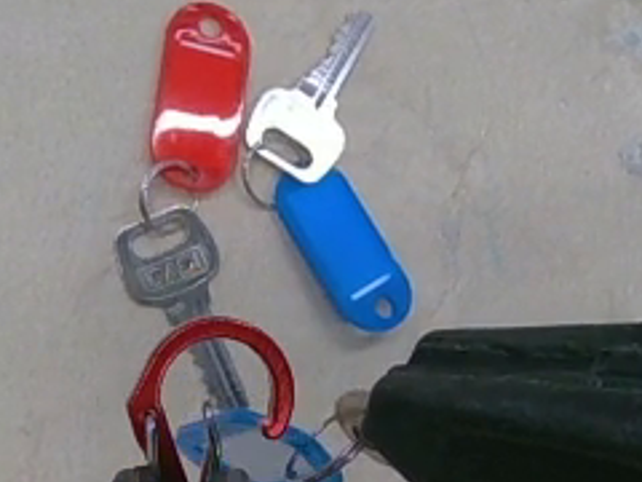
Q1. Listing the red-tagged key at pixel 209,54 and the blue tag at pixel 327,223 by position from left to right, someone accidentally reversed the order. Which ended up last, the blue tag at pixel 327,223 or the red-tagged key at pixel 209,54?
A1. the red-tagged key

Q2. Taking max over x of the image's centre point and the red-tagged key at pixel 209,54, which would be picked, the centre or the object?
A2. the centre

